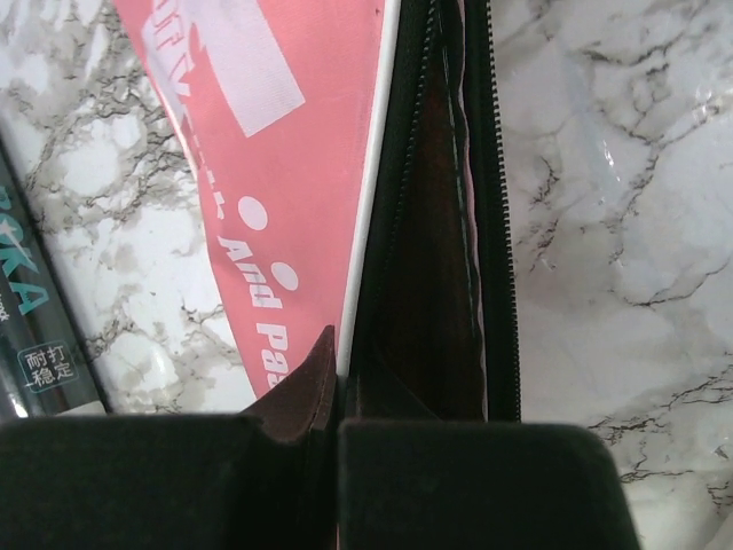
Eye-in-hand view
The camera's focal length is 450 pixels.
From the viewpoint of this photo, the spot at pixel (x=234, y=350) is 0.29 m away.
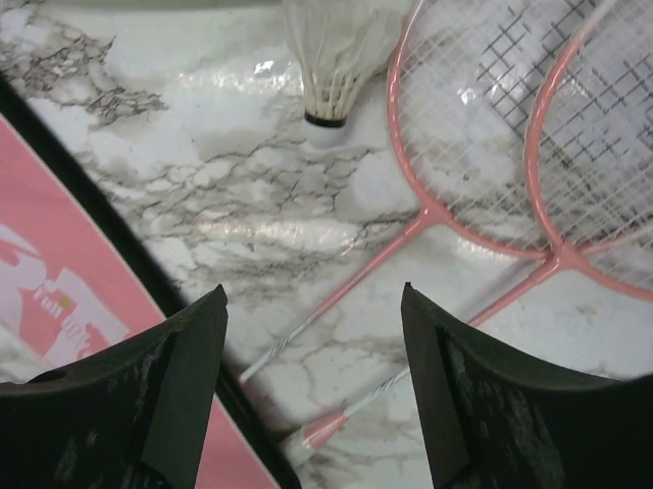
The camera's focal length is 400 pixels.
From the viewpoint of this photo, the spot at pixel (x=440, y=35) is 0.23 m away.
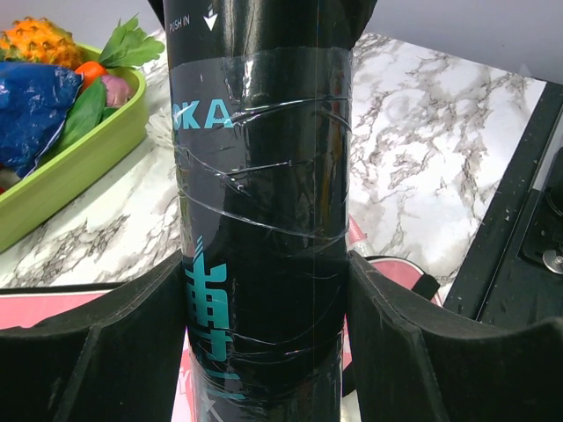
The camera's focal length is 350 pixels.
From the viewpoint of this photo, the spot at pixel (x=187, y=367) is 0.32 m away.
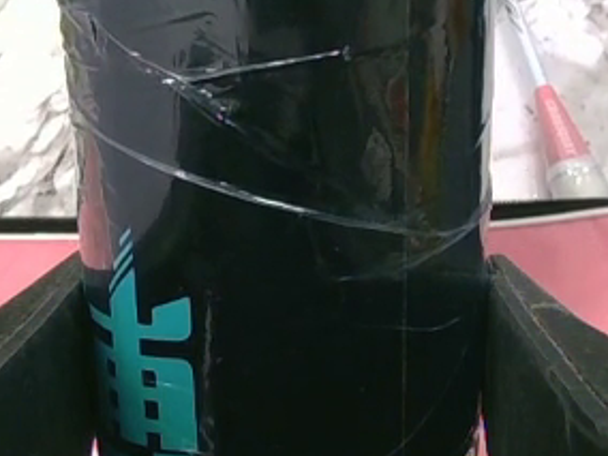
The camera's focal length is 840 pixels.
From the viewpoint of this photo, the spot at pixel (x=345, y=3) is 0.10 m away.
